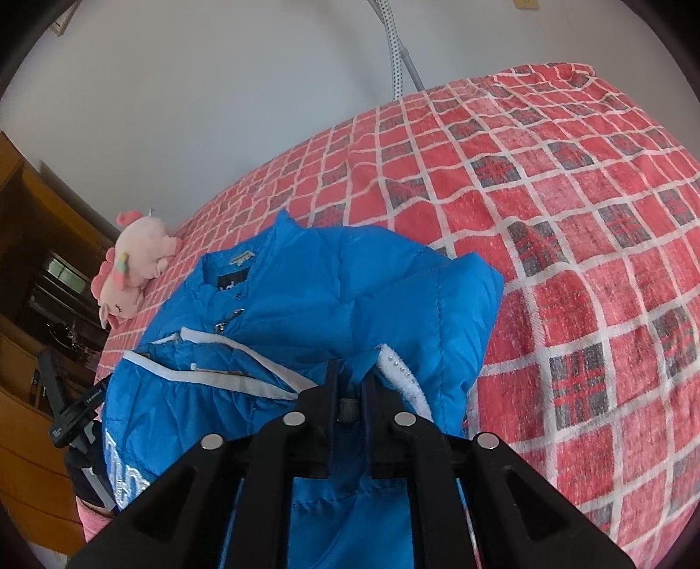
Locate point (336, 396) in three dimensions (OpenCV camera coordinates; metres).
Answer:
(-0.005, 0.036, 0.093)

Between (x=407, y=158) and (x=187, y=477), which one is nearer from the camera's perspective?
(x=187, y=477)

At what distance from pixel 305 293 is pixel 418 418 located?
158mm

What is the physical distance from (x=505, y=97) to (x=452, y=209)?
260 mm

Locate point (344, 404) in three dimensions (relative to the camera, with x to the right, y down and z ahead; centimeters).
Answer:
(-0.2, 4.3, 10.3)

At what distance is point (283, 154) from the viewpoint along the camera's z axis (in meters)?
0.495

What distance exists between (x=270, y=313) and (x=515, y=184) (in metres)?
0.245

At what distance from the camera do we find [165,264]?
53.3cm

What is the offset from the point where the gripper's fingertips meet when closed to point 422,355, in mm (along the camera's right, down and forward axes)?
(31, -11, -16)

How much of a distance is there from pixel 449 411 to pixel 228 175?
3.486ft

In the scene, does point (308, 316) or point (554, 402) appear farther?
point (308, 316)

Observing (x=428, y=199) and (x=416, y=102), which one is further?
(x=416, y=102)

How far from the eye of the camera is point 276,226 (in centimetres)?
27.8

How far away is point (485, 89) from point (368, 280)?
38.9 cm

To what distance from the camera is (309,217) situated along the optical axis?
0.302m

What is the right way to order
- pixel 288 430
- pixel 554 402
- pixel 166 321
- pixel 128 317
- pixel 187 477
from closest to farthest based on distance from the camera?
pixel 187 477 < pixel 288 430 < pixel 554 402 < pixel 166 321 < pixel 128 317

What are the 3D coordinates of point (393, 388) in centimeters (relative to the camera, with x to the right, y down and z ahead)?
(1.7, 3.6, 10.3)

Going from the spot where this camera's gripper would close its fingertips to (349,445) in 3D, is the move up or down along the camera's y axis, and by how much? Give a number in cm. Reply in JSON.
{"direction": "down", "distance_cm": 3.6}

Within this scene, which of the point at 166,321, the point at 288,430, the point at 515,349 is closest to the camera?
the point at 288,430

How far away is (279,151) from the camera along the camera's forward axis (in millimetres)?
795

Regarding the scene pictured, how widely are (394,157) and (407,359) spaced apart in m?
0.259

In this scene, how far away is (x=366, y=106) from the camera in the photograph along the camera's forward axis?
2.130 ft

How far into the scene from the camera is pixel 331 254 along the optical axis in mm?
224

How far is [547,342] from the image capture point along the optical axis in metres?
0.127

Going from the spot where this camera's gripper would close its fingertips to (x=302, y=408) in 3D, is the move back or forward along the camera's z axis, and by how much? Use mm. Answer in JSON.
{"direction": "back", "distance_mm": 45}

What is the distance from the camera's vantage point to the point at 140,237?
0.470 metres

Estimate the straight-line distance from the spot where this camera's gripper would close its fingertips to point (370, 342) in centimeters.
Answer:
2.3
